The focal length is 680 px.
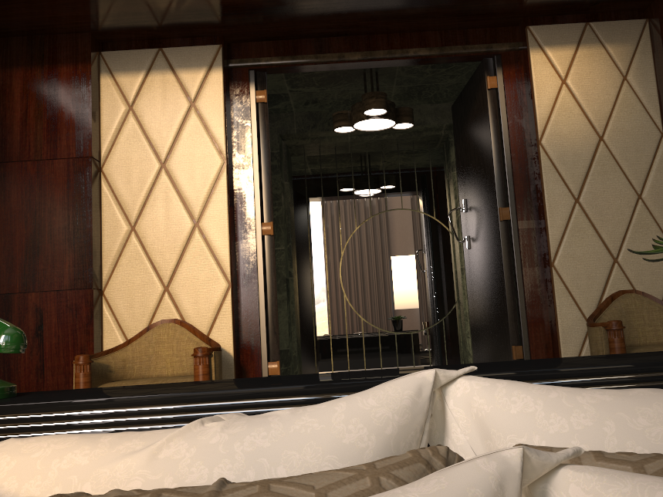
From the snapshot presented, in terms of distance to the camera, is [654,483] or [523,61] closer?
[654,483]

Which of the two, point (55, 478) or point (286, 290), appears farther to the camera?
point (286, 290)

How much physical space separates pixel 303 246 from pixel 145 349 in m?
2.26

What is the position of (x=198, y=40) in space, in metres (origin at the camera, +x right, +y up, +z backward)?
(-0.65, 1.03, -3.38)

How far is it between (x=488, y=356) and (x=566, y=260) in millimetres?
792

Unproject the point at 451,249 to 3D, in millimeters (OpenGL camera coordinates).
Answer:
(902, -8, -5101)

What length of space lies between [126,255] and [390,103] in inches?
71.5

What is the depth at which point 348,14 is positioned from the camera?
321 cm

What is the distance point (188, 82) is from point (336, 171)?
6.67ft

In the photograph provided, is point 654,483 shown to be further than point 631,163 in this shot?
No

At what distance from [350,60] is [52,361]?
2.00 m

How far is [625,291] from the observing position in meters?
3.04

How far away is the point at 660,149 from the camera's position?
126 inches

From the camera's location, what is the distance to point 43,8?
3.01 metres

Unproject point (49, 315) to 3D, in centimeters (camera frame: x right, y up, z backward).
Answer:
(-126, -30, -311)

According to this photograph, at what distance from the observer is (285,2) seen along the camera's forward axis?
10.1 ft

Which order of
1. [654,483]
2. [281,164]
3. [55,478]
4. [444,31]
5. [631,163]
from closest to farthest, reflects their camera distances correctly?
[654,483] → [55,478] → [631,163] → [444,31] → [281,164]

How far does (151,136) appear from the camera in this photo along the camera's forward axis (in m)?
3.29

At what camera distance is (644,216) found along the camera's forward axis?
3.17 meters

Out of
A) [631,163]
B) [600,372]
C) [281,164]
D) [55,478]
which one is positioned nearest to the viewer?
[55,478]

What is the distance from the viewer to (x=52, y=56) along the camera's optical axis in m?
3.25

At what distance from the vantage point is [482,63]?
11.5ft

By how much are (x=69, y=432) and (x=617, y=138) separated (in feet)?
9.69
